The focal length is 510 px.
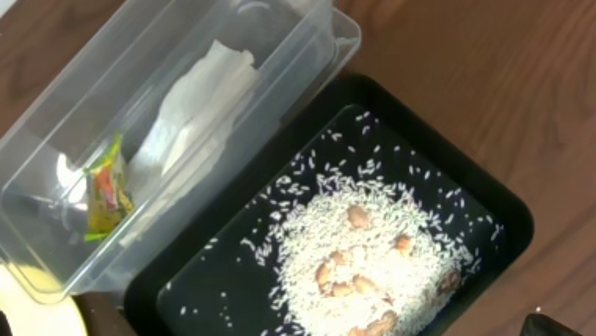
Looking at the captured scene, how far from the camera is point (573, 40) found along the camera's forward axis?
16.91 inches

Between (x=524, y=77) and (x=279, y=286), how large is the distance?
260 mm

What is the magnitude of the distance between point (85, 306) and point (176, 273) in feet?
0.296

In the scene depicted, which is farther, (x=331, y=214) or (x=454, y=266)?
(x=331, y=214)

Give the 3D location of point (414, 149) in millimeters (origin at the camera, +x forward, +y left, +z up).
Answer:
(423, -94, 15)

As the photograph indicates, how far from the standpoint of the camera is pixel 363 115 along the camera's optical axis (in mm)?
439

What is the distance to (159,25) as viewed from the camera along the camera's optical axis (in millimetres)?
432

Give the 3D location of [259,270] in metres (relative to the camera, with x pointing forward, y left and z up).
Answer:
(0.417, 0.032, -0.084)

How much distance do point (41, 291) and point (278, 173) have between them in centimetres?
20.5

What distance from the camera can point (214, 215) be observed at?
43.1cm

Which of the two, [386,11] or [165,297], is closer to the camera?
[165,297]

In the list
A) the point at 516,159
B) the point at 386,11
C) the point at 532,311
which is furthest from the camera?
the point at 386,11

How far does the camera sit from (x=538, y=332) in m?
0.092

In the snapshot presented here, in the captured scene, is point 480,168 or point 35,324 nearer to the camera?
point 480,168

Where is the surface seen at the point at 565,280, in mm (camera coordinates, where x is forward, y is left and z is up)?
(381, -191, -81)

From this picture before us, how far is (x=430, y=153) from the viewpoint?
1.365 ft

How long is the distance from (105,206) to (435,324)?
26.6 cm

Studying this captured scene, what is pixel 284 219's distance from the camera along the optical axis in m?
0.425

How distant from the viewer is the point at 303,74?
42.1 cm

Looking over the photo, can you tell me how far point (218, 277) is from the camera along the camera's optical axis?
1.384 ft

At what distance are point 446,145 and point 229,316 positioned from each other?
0.220 metres

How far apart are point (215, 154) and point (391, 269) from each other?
0.161 metres

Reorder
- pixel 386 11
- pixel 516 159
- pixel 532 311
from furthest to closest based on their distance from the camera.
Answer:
pixel 386 11, pixel 516 159, pixel 532 311
